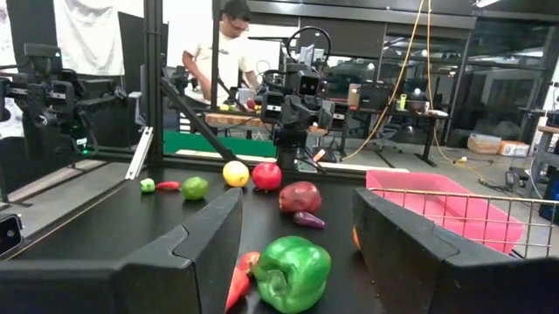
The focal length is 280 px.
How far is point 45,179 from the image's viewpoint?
2668 mm

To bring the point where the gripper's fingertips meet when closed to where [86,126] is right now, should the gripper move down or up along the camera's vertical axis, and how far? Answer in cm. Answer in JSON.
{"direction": "up", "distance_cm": 9.7}

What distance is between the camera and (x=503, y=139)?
470.5cm

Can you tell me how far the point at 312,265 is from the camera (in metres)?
0.301

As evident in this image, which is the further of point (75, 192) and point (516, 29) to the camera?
point (516, 29)

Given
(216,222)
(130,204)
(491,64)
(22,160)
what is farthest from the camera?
(491,64)

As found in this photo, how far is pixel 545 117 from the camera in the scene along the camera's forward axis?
12.347 feet

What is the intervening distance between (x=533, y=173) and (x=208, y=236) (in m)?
4.147

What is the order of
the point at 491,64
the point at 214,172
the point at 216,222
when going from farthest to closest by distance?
the point at 491,64 → the point at 214,172 → the point at 216,222

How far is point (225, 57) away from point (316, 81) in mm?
1533

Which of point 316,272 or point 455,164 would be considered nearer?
point 316,272

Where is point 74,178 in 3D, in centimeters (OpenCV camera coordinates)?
(-198.4, 22.8, 275.6)

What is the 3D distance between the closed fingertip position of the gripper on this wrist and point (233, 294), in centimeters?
23.9

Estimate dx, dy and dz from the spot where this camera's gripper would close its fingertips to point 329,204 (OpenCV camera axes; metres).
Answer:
(0.102, 0.089, 0.510)

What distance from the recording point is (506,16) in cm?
433.3

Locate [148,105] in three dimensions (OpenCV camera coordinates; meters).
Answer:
(-0.332, -0.128, 0.727)

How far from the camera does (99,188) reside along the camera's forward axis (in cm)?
257.4

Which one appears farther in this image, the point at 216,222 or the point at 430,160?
the point at 430,160

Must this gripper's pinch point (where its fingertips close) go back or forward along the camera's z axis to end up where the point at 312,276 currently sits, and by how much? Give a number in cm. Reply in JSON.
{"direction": "forward", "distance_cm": 18.8}

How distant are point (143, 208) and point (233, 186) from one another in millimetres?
196

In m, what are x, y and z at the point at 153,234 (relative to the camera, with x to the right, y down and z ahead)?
(-0.196, 0.124, 0.446)

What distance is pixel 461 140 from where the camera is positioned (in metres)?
4.824

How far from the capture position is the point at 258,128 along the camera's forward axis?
180.2cm

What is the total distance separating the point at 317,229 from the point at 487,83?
214.62 inches

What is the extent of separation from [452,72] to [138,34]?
15.272 ft

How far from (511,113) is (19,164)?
6442mm

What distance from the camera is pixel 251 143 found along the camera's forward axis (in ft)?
5.016
